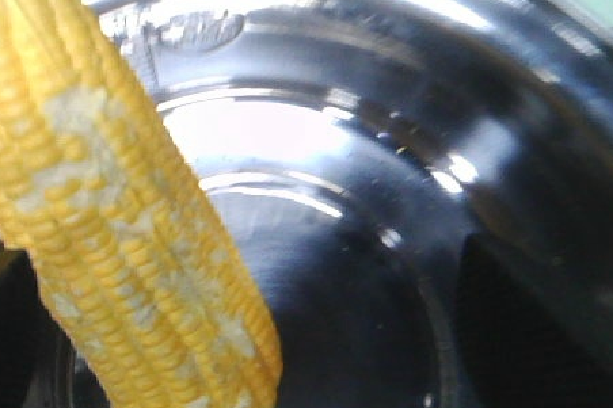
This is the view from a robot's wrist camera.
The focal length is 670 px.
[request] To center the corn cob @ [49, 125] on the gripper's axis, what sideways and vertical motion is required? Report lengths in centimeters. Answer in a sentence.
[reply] In the gripper's own frame, pointing the fingers straight at the corn cob @ [49, 125] calls for a shift of 3.6 cm to the left and 2.6 cm up.
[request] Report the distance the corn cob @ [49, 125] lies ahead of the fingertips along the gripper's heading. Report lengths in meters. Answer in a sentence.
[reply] The corn cob @ [49, 125] lies ahead of the gripper tips, along the gripper axis, by 0.013 m.
